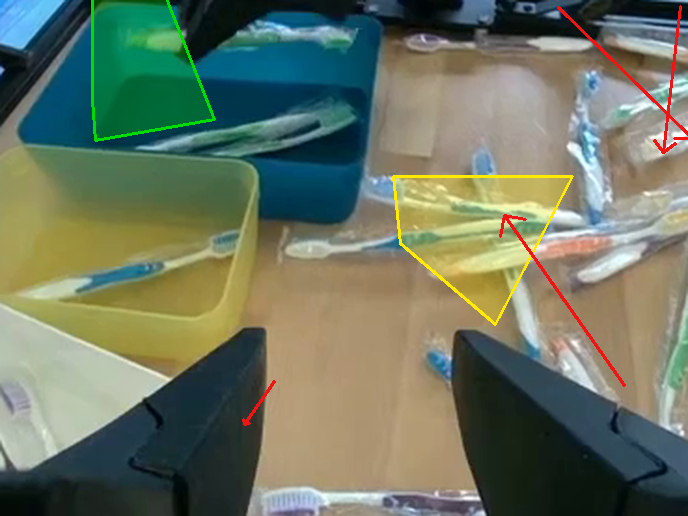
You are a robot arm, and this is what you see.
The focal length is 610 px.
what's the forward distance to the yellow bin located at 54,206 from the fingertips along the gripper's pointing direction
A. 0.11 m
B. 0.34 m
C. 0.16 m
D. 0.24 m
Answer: B.
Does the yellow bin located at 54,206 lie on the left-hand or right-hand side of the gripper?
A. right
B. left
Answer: B.
